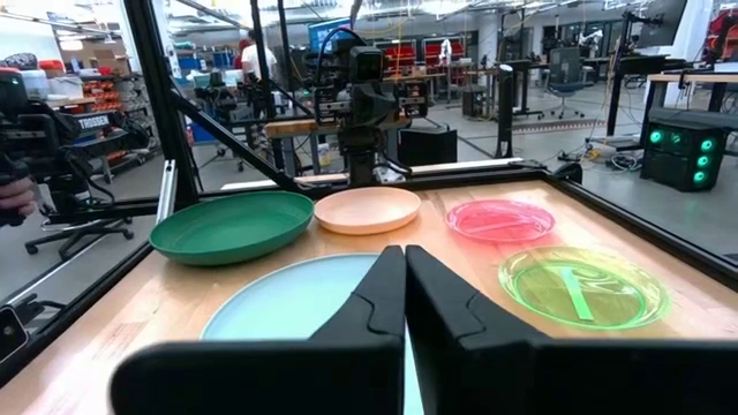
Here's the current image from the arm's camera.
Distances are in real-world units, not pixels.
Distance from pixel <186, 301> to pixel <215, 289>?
34 mm
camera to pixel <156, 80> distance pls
650 mm
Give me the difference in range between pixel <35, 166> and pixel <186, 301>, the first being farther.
218 mm
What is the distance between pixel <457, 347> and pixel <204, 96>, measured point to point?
2259 mm
